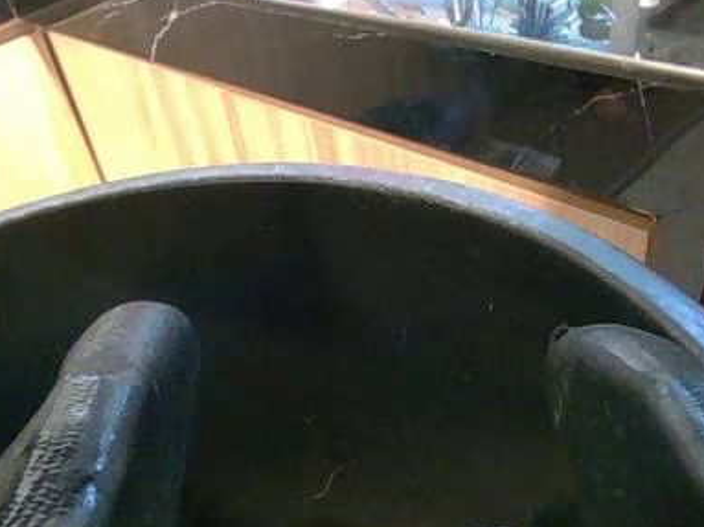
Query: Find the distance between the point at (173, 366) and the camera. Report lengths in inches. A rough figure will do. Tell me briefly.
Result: Roughly 3 in from the viewpoint.
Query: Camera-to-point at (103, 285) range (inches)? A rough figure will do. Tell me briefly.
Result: Roughly 9 in from the viewpoint.
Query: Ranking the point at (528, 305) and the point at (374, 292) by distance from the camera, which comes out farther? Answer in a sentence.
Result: My answer is the point at (374, 292).
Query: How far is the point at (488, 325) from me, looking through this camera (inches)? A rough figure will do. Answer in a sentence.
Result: That's 8 in.
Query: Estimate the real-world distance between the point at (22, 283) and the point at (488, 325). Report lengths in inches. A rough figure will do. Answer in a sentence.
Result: I get 6 in.
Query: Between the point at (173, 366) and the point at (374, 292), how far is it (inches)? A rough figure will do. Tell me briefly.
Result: About 5 in.
